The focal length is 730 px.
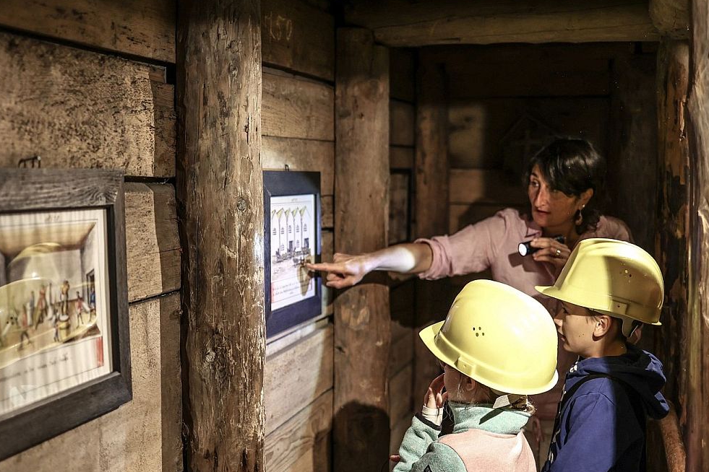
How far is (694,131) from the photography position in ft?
5.92

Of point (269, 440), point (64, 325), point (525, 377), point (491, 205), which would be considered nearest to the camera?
point (64, 325)

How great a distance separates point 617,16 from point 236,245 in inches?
74.1

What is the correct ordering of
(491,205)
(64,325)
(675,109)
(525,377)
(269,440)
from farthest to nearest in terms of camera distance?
(491,205) > (675,109) > (269,440) > (525,377) > (64,325)

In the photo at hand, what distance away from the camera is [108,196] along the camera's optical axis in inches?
64.9

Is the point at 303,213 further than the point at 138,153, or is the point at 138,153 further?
the point at 303,213

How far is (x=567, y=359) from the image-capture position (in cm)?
305

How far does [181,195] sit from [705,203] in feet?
4.32

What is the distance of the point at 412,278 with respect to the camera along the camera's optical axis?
4.12 meters

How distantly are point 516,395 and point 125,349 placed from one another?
968 mm

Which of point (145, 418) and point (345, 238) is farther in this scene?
point (345, 238)

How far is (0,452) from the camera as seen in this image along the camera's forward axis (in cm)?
139

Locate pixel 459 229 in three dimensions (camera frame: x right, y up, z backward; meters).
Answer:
(0.59, 0.04, -4.18)

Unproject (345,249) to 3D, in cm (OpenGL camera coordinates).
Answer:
(-4, -6, -308)

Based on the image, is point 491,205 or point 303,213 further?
point 491,205

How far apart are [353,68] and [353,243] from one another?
73 centimetres

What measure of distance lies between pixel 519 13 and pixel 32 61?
6.78 ft

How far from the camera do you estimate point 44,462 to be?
5.05 feet

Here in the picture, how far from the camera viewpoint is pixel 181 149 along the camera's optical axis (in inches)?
76.4

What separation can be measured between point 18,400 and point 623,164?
9.93 feet

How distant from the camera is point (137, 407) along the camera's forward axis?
1.85m

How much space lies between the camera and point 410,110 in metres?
3.98

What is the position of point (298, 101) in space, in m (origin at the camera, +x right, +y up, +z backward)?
(-0.21, 0.50, -2.74)
